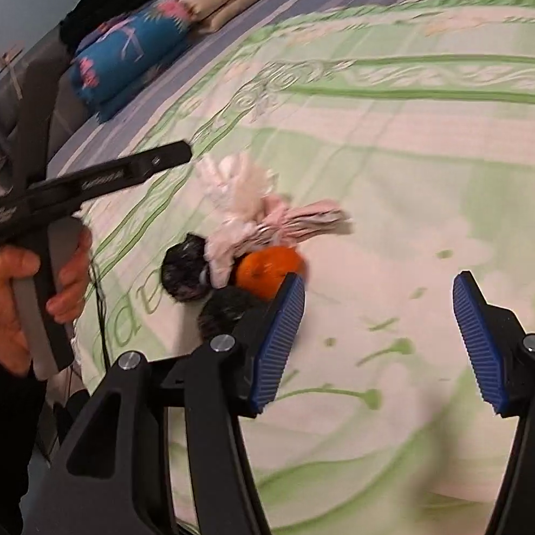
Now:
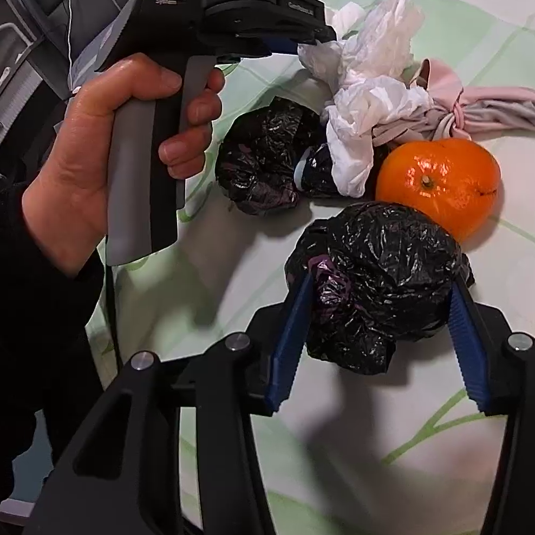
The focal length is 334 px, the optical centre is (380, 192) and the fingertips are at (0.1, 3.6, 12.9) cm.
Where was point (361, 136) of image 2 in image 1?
[222, 255]
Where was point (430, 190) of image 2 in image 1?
[257, 277]
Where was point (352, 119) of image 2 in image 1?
[212, 248]
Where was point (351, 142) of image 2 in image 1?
[216, 259]
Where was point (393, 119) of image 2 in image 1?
[241, 242]
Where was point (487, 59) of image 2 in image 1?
[313, 180]
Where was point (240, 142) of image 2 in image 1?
[169, 264]
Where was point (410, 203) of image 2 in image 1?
[249, 286]
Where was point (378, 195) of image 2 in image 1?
[237, 283]
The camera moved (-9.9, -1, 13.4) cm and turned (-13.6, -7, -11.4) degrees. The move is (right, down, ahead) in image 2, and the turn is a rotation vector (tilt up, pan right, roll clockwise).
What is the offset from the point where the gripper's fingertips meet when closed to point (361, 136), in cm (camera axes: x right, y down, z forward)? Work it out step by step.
Match in image 1: (222, 255)
Lens distortion: too large to triangulate
Depth by eye ~ 15.6 cm
Right of the camera = (x - centre x) * depth / focal length = (361 - 380) * 15.6 / 334 = -0.9 cm
Down from the camera = (y - centre y) * depth / focal length = (136 - 192) * 15.6 / 334 = -2.6 cm
From the fingertips = (right, down, depth) - fingertips = (-0.9, -2.6, 15.6) - (0.1, 3.6, 12.9) = (-1.0, -6.2, 2.7) cm
Would closing now pinch that exact spot? no
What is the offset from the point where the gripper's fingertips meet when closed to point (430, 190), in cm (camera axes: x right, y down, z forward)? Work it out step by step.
Match in image 1: (257, 277)
Lens distortion: too large to triangulate
Depth by eye ~ 14.4 cm
Right of the camera = (x - centre x) * depth / focal length = (430 - 380) * 14.4 / 334 = 2.2 cm
Down from the camera = (y - centre y) * depth / focal length = (190 - 192) * 14.4 / 334 = -0.1 cm
From the fingertips = (right, down, depth) - fingertips = (2.2, -0.1, 14.4) - (0.1, 3.6, 12.9) = (2.1, -3.7, 1.5) cm
Would closing now pinch that exact spot? no
